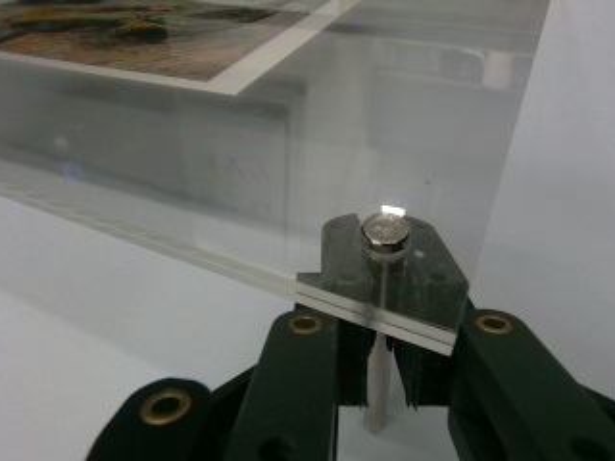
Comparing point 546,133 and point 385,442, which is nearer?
point 385,442

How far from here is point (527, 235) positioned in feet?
0.44

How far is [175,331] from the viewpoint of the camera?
0.14 meters

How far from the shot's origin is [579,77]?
17.1 cm

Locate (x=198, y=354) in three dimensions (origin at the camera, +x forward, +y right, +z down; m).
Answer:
(0.133, -0.034, 0.039)

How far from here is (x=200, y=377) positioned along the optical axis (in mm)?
129

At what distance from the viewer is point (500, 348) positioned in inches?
2.43

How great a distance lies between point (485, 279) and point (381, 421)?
62 mm

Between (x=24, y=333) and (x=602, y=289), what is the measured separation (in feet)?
0.62

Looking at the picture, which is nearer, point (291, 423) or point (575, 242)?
point (291, 423)

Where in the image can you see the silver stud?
(385, 233)

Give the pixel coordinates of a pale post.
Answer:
(375,383)

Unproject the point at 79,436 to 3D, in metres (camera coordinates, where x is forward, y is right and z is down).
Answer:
(0.126, -0.066, 0.060)

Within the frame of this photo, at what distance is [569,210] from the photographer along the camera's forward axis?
0.14 m

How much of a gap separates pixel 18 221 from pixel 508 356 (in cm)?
19.6

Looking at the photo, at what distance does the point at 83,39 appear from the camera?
0.15m

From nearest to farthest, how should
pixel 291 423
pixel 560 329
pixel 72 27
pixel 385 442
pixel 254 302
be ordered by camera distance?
1. pixel 291 423
2. pixel 385 442
3. pixel 560 329
4. pixel 254 302
5. pixel 72 27

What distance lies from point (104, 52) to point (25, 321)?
96 mm

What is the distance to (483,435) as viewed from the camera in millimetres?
60
